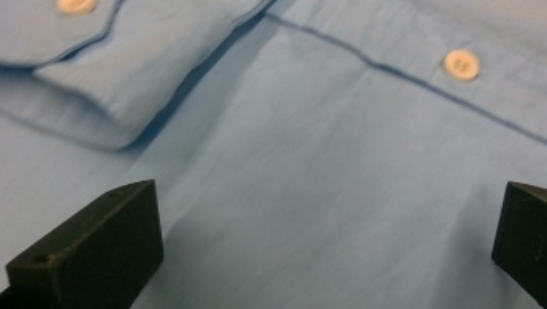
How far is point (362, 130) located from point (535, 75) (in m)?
0.119

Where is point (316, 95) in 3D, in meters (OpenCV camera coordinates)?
(0.027, -0.036, 0.213)

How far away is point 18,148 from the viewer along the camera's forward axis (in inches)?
8.31

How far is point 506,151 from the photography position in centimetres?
19.1

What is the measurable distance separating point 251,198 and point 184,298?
0.198 ft

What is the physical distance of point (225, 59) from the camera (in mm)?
228

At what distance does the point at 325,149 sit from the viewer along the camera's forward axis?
19.9 centimetres

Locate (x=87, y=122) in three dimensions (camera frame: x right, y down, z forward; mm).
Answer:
(-109, -18, 211)

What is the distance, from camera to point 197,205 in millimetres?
190

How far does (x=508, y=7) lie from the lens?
9.02 inches

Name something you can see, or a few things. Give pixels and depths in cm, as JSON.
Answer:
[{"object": "button placket", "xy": [460, 64], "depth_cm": 21.3}]

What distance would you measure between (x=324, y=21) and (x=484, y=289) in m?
0.186

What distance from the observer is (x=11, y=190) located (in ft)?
0.653

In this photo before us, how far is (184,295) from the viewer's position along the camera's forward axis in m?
0.172

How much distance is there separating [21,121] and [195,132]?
0.354 feet

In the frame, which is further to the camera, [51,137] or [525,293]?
[51,137]
